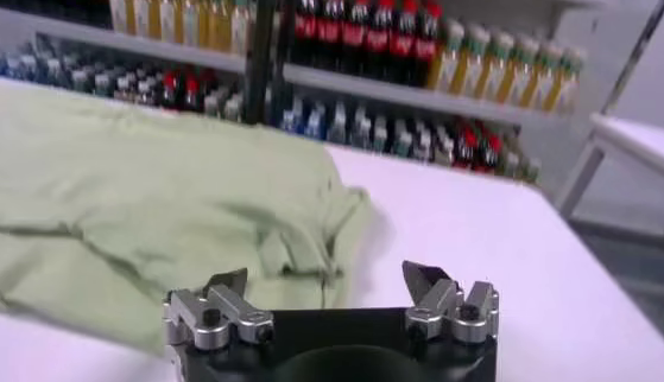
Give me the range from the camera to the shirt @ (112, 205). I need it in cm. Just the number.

32.3

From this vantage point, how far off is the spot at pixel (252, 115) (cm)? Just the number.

114.0

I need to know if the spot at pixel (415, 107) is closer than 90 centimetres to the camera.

no

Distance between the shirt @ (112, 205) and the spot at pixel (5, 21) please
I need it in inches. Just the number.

48.7

